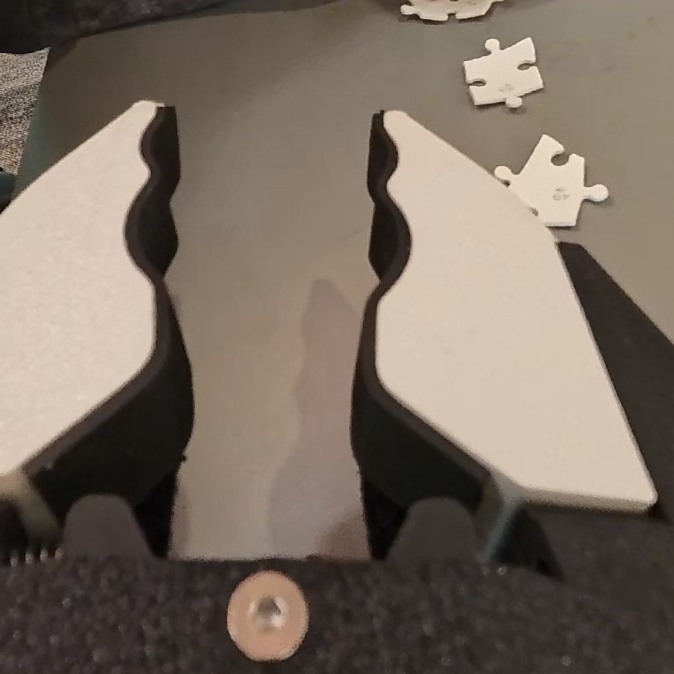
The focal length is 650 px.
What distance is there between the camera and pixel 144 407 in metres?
0.072

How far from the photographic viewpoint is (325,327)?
207 millimetres

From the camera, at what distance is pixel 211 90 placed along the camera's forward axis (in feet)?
0.902

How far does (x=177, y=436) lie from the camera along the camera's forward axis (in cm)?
7.8

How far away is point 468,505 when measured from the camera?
7.3 cm

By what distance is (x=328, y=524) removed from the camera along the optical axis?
0.181 meters

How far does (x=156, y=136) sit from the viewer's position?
0.350 feet

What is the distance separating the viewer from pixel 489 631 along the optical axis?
57 mm

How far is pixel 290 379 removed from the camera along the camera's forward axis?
20.1 centimetres

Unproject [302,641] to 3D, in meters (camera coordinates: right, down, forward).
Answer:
(-0.003, 0.021, 0.056)
